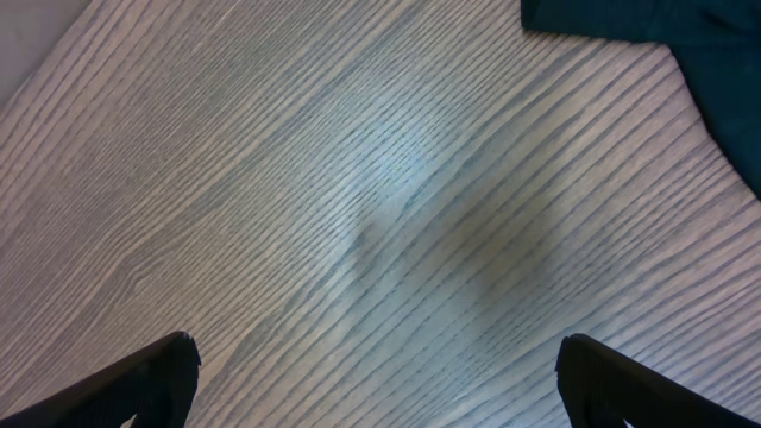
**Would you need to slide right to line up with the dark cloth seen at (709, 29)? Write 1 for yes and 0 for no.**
1

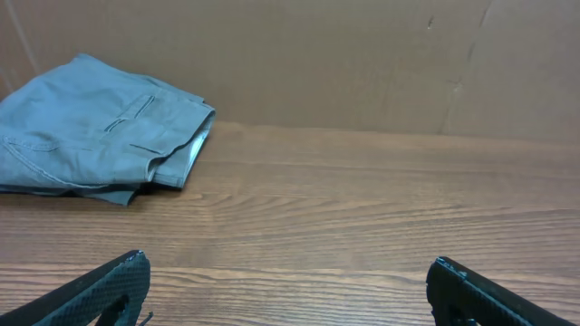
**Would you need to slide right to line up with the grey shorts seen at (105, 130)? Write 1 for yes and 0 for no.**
0

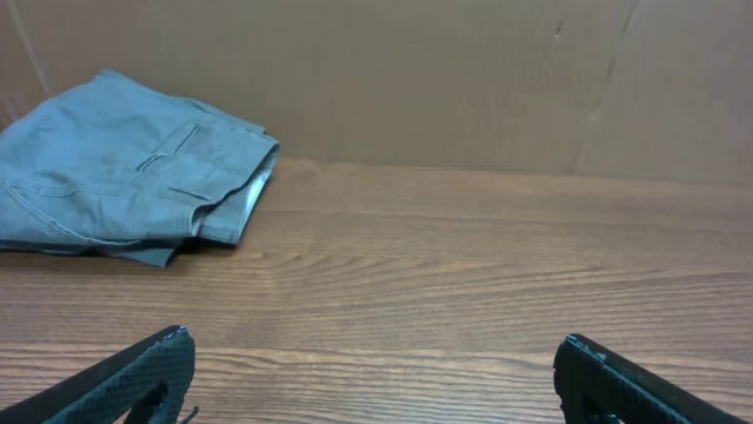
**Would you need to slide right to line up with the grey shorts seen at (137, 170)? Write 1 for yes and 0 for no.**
0

